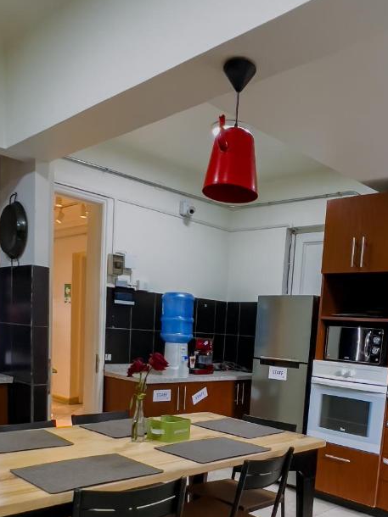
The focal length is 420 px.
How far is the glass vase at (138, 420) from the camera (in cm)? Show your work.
Edge pixels: (140, 393), (137, 441)
True size ≈ 21.2 cm
Size in pixels = √((140 − 137)² + (441 − 393)²) = 48 px
Distance = focal length × true size / size in pixels = 420 × 21.2 / 48 = 185.5 cm
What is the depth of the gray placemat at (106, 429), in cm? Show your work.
Edge pixels: (81, 426), (132, 420)
True size ≈ 24.5 cm
Size in pixels = √((132 − 81)² + (426 − 420)²) = 51 px
Distance = focal length × true size / size in pixels = 420 × 24.5 / 51 = 201.8 cm
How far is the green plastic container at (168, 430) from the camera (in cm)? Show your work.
Edge pixels: (146, 427), (190, 430)
True size ≈ 19.6 cm
Size in pixels = √((190 − 146)² + (430 − 427)²) = 44 px
Distance = focal length × true size / size in pixels = 420 × 19.6 / 44 = 187.1 cm
